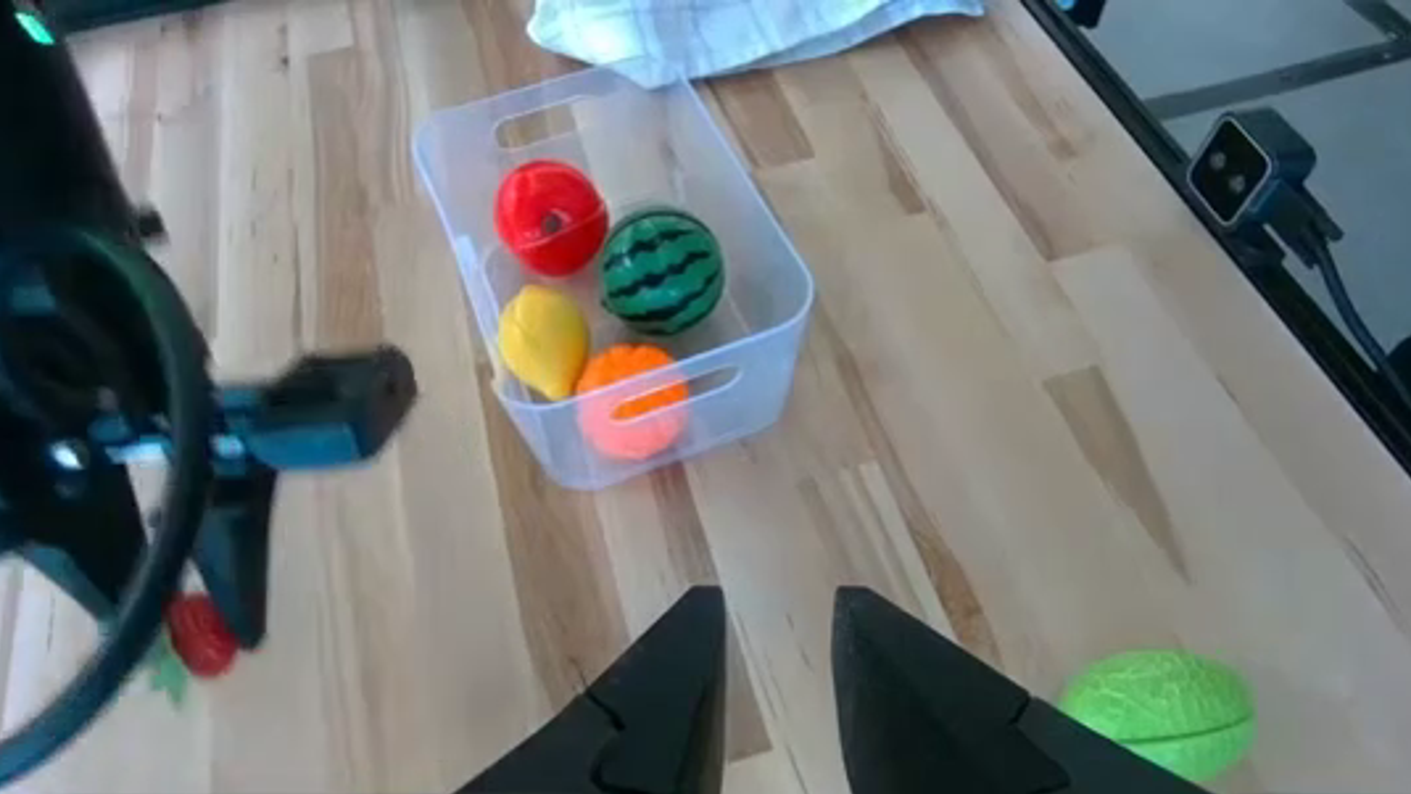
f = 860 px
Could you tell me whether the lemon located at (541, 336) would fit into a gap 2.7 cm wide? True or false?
false

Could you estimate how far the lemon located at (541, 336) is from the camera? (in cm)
Approximately 39.0 cm.

